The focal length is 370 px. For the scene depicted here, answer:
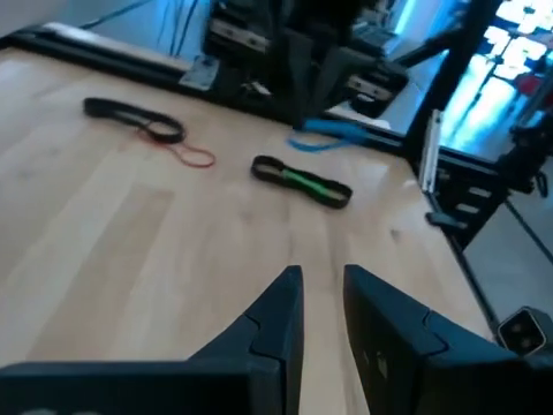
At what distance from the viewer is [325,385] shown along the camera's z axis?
0.295 metres

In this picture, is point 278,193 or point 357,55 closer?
point 357,55

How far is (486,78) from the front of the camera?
162.30 inches

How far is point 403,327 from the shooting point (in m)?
0.067

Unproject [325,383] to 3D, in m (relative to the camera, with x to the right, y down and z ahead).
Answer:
(0.039, 0.141, 0.297)

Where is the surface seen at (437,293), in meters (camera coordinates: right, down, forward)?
(0.185, 0.099, 0.422)

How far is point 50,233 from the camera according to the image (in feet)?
1.122

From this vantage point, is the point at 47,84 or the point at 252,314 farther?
the point at 47,84

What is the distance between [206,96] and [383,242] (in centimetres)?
40.1

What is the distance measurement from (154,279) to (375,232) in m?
0.284

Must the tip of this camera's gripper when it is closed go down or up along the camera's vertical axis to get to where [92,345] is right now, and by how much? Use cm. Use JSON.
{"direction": "down", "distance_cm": 8.0}

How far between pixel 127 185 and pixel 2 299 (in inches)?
6.92

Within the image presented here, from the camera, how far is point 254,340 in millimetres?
64

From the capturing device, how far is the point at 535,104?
382.2 centimetres

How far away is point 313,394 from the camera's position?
286 mm

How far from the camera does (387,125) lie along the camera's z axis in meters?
0.786

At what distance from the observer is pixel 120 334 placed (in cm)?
28.4

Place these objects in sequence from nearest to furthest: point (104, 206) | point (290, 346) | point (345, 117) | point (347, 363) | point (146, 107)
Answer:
point (290, 346) < point (347, 363) < point (104, 206) < point (146, 107) < point (345, 117)

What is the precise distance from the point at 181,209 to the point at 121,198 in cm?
6.3

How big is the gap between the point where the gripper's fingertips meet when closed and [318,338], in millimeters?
242

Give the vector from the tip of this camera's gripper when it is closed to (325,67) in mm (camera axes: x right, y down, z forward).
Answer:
(27, -134, 194)

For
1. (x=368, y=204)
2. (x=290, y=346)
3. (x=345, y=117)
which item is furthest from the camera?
(x=345, y=117)

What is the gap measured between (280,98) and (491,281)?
194.7 cm

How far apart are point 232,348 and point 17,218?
0.365 meters

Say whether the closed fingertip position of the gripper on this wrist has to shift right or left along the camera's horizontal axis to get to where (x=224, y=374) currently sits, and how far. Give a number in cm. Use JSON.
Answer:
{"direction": "left", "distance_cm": 1.8}

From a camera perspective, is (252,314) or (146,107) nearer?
(252,314)

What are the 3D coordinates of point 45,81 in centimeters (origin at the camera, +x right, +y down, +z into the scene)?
(-34.5, -18.8, 56.4)
